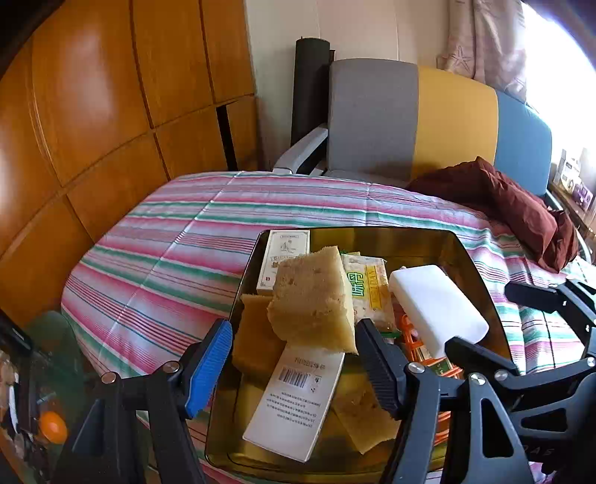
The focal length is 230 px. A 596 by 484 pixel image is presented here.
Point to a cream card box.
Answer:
[287, 252]

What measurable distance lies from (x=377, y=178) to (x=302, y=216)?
0.656 metres

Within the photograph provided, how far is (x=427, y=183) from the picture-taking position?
0.629 m

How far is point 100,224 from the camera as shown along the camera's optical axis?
505 mm

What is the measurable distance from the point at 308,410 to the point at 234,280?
0.681 ft

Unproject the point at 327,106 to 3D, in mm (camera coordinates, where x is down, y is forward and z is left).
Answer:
(-703, 887, -169)

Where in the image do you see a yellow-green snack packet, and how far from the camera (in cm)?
(368, 283), 21.1 cm

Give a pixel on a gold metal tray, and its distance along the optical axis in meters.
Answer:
(462, 268), 0.232 meters

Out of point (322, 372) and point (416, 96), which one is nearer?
point (322, 372)

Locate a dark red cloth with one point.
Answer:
(521, 208)

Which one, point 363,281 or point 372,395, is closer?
point 372,395

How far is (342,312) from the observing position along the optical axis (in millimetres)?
143

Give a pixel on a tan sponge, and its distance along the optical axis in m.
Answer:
[312,294], 0.164 m

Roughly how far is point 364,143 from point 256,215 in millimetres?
712

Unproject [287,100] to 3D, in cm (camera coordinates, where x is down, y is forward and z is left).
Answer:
(-90.2, 109.2, 2.6)

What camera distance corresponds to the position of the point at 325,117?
36.27 inches

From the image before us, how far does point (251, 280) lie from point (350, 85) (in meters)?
0.949

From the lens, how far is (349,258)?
24.2cm

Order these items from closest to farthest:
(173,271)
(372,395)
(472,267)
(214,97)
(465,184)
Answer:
(372,395) → (472,267) → (173,271) → (465,184) → (214,97)

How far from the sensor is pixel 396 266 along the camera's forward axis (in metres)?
0.288

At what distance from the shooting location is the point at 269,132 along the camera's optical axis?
4.155ft

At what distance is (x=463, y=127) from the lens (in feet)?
2.004

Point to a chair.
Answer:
[372, 119]
